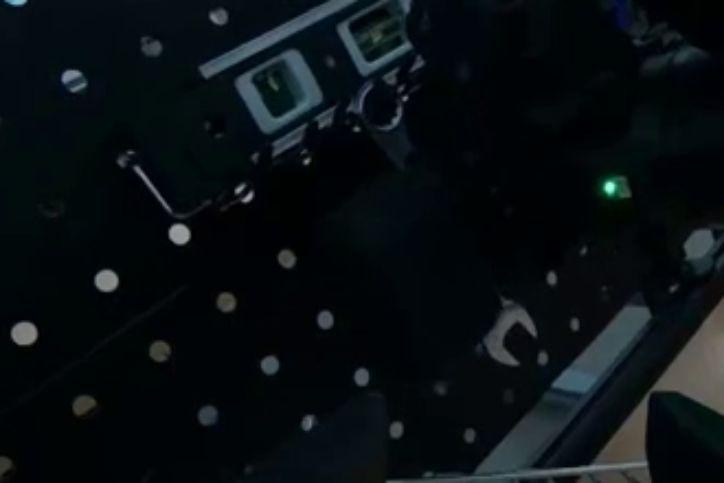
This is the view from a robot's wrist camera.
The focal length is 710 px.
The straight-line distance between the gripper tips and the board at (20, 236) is 8 in.
